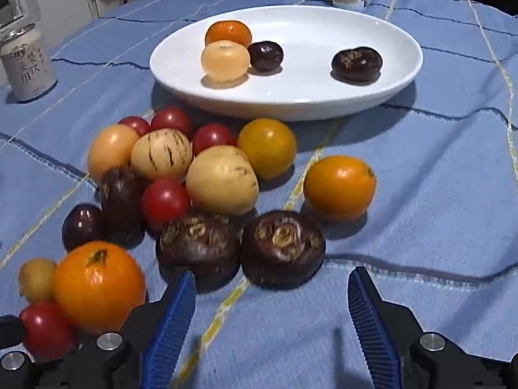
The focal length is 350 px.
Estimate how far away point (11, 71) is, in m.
0.324
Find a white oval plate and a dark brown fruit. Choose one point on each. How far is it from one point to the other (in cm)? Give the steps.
White oval plate: pixel (297, 86), depth ≈ 29.5 cm
Dark brown fruit: pixel (285, 246), depth ≈ 16.1 cm
Gap across the image ≈ 11.7 cm
Depth gap = 29.5 - 16.1 = 13.4 cm
Straight-line distance = √(gap across the image² + depth gap²) = √(11.7² + 13.4²) = 17.8 cm
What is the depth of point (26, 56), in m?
0.320
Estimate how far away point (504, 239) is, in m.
0.171
